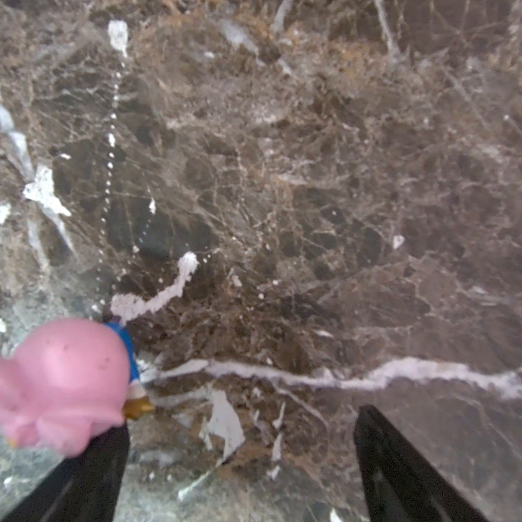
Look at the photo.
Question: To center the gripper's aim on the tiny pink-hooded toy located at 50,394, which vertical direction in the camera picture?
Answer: up

